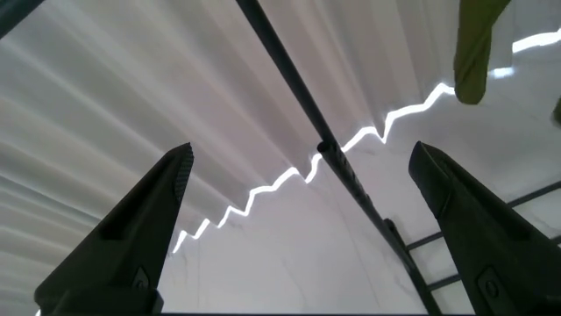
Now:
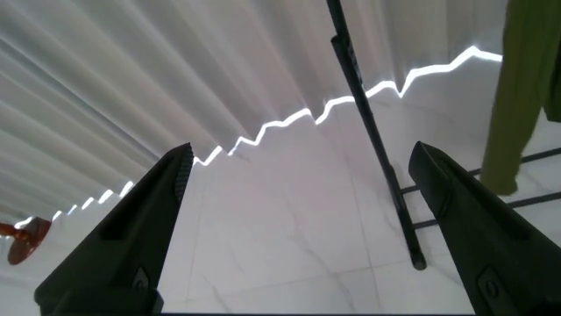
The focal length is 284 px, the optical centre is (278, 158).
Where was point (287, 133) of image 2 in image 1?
[278, 198]
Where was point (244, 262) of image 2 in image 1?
out of view
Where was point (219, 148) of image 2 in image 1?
[207, 221]
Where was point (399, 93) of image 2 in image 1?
[381, 138]
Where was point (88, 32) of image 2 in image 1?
[52, 138]
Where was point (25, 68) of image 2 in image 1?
out of view
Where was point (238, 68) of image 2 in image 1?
[216, 143]
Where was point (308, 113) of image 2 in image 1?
[295, 172]
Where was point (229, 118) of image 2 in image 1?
[214, 190]
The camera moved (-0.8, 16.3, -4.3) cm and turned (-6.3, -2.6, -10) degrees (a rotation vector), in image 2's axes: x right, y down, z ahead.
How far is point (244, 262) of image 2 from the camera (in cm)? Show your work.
In image 1: out of view, so can't triangulate
Estimated depth ≈ 121.1 cm
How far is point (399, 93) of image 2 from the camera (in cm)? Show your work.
In image 1: (381, 138)
Lens distortion: small
Without the rotation = (381, 138) rotated by (6.3, 2.6, 10) degrees = (402, 126)
Parallax in y = 126 - 93 = 33 px
Pixels from centre = 126 - 158 = -32 px
Depth = (focal length * move down - pixels from centre * move ahead) / parallax = (284 * 16.3 - (-32) * (-4.3)) / 33 = (4629.2 - 137.6) / 33 = 4491.6 / 33 = 136.1 cm
